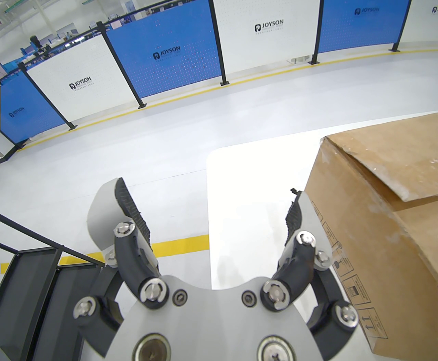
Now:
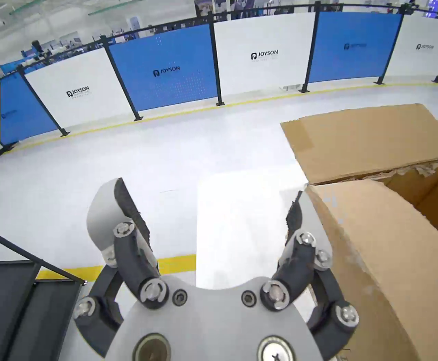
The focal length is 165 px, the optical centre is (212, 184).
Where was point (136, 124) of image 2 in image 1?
[140, 112]
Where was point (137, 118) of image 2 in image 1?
[140, 105]
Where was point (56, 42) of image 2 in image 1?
[53, 36]
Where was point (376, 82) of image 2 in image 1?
[391, 49]
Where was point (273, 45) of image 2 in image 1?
[279, 14]
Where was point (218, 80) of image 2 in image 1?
[221, 58]
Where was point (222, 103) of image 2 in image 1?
[227, 82]
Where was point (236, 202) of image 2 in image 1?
[246, 172]
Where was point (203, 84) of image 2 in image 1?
[205, 63]
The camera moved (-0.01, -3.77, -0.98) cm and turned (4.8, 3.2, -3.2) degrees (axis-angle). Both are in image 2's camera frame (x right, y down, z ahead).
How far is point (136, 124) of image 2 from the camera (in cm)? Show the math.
Same point in image 1: (140, 112)
Lens distortion: small
Corrected for the turn = (140, 112) rotated by (-4.8, -3.2, 3.2) degrees = (135, 122)
Disparity in y = 122 - 124 = -2 px, too small to triangulate
Depth ~ 265.7 cm
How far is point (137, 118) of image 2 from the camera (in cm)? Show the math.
Same point in image 1: (140, 105)
Lens distortion: small
Corrected for the turn = (140, 105) rotated by (-4.8, -3.2, 3.2) degrees = (136, 116)
Disparity in y = 116 - 118 = -2 px, too small to triangulate
Depth ~ 277.2 cm
